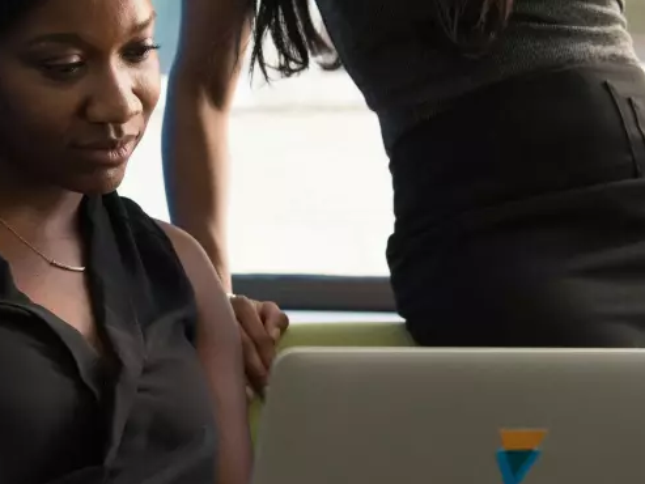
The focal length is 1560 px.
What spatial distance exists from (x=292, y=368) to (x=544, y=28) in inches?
33.6

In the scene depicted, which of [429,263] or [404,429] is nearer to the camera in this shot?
[404,429]

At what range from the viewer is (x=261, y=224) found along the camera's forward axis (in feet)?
10.0

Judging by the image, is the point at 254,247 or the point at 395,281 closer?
the point at 395,281

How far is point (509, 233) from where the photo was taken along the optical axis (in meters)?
1.59

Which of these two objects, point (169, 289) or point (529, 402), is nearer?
point (529, 402)

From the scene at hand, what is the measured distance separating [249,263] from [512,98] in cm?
134

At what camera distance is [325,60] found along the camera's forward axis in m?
1.85

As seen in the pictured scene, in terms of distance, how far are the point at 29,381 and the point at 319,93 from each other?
1.86 meters

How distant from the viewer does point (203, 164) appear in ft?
5.83

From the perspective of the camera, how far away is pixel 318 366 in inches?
34.2

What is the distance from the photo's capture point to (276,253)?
298cm

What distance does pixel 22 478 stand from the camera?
51.3 inches

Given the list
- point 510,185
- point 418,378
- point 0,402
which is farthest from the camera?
point 510,185

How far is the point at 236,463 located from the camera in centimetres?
150

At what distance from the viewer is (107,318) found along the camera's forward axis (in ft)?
4.59

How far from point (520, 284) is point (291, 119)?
5.33 feet

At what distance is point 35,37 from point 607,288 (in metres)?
0.63

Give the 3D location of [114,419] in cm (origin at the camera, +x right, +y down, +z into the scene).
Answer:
(-18, 15, 133)

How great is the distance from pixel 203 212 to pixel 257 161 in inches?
54.6

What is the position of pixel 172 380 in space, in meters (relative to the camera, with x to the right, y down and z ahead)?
(-0.14, 0.13, 1.42)

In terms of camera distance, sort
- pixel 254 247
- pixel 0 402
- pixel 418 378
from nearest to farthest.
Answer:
pixel 418 378 → pixel 0 402 → pixel 254 247

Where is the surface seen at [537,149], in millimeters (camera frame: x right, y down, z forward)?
(219, -94, 1602)
